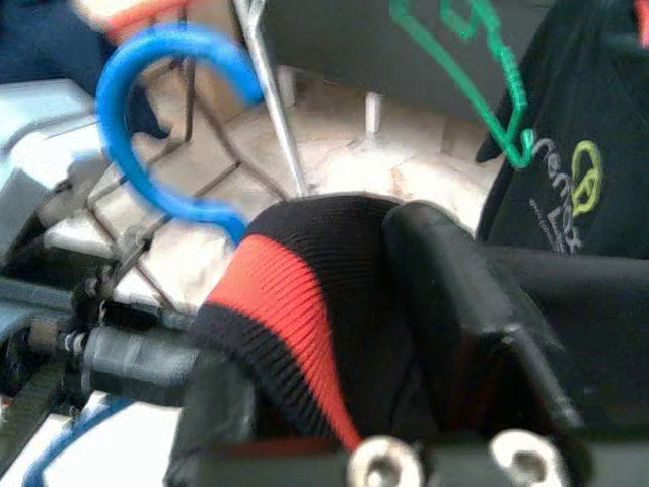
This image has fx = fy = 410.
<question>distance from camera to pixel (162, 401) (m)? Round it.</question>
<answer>About 0.15 m</answer>
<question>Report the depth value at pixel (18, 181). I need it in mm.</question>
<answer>About 113 mm</answer>
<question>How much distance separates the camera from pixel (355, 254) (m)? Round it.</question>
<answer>About 0.09 m</answer>
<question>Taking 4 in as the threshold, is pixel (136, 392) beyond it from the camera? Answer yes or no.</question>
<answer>Yes</answer>
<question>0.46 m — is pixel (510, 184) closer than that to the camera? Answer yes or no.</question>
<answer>No</answer>
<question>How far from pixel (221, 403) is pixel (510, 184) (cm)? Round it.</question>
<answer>About 61 cm</answer>
